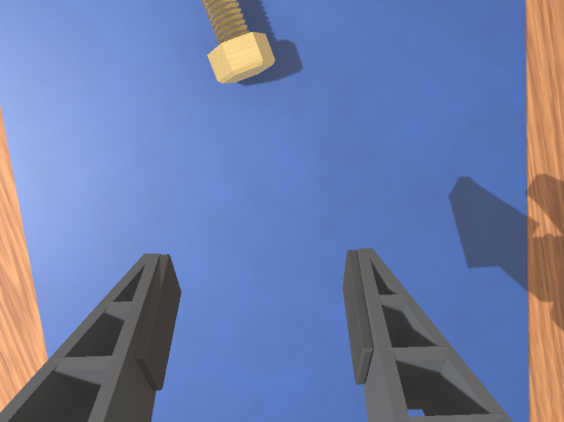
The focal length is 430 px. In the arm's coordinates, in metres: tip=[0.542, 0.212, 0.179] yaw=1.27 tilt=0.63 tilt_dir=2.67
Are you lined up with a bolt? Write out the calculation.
Bolt: pixel (237, 44)
Going straight down, the gripper lands at: (241, 194)
Offset right in the image ≈ 0.000 m
Offset up in the image ≈ 0.086 m
Image right, in the arm's axes = (cos(yaw), sin(yaw)) = (cos(1.27), sin(1.27)) = (0.296, 0.955)
Image up, in the arm's axes = (-sin(yaw), cos(yaw)) = (-0.955, 0.296)
Move = offset right * image right + offset up * image up = 0.000 * (0.296, 0.955) + 0.086 * (-0.955, 0.296) = (-0.082, 0.025) m
Target = tip + move = (0.542, 0.212) + (-0.082, 0.025) = (0.460, 0.237) m
Length of the move = sqrt((-0.082)^2 + 0.025^2) = 0.086 m
Lined up (within 0.02 m)? 0.086 >= 0.02, so no
